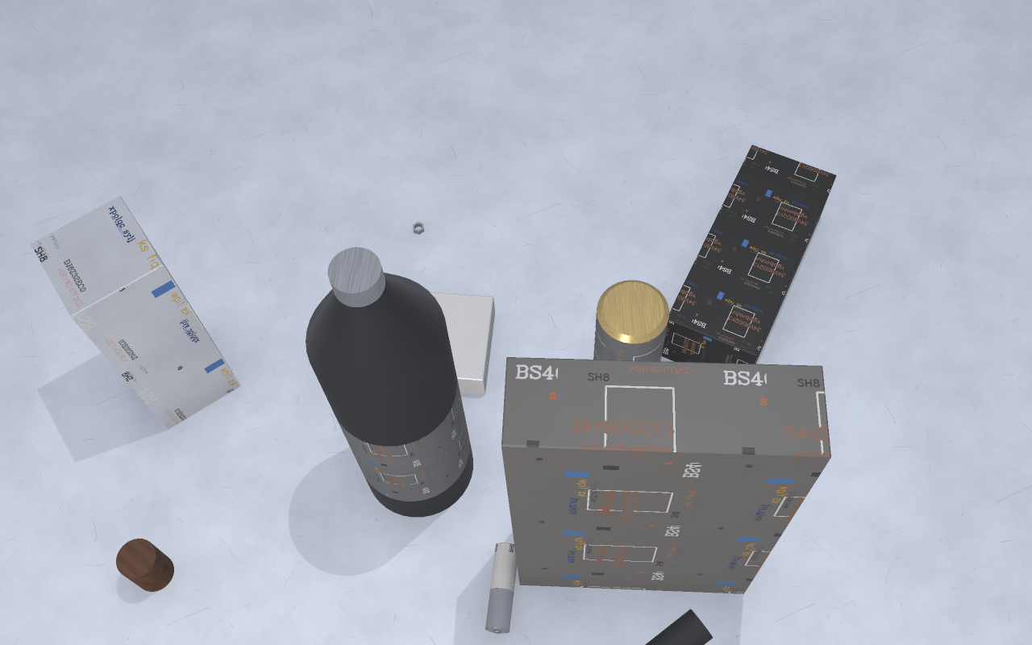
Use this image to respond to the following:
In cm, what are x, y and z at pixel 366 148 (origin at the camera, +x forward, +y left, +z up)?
(101.5, 14.4, 16.7)

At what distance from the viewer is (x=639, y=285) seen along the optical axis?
2.558ft

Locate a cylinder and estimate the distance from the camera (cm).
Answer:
(144,565), 78.8 cm

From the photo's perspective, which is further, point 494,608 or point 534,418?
point 494,608

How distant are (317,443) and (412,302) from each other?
28.8 cm

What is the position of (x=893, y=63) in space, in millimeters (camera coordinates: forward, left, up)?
(1041, -372, 255)

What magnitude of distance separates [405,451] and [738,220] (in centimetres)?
35.4

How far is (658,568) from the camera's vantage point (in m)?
0.750

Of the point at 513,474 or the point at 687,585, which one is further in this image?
the point at 687,585

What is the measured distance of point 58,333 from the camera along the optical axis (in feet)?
3.059

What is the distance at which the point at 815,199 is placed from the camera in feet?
2.917

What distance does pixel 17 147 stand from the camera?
1.032m

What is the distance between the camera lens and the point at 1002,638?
0.782 metres

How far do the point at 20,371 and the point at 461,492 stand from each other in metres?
0.404

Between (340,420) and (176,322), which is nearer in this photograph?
(340,420)

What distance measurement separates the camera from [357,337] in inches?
24.06

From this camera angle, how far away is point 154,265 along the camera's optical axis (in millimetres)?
725

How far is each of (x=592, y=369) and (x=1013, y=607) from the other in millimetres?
440
